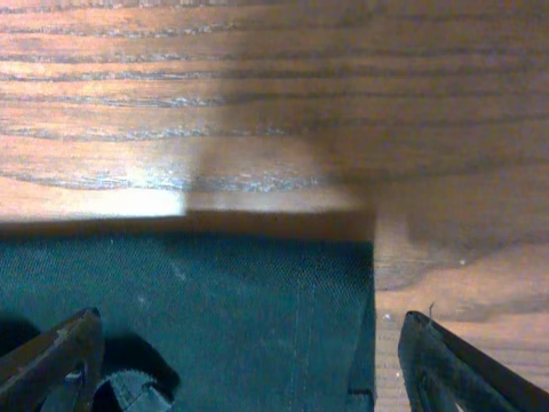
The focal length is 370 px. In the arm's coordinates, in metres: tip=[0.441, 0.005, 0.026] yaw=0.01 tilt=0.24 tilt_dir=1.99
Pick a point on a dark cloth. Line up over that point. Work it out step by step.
Dark cloth: pixel (238, 314)
Going straight down, the gripper lands at: (260, 288)
Gap right in the picture ≈ -0.008 m
Gap up in the picture ≈ -0.011 m
Picture right, in the arm's axes = (cos(yaw), sin(yaw)) = (cos(0.01), sin(0.01)) = (1.000, 0.010)
Picture up, in the arm's axes = (-sin(yaw), cos(yaw)) = (-0.010, 1.000)
Move = gap right × picture right + gap up × picture up = -0.008 × (1.000, 0.010) + (-0.011) × (-0.010, 1.000) = (-0.008, -0.011) m
New position = tip + move = (0.441, 0.005) + (-0.008, -0.011) = (0.433, -0.006) m
Distance to move = √((-0.008)² + (-0.011)²) = 0.014 m
Already lined up (within 0.02 m)? 0.014 < 0.02, so yes
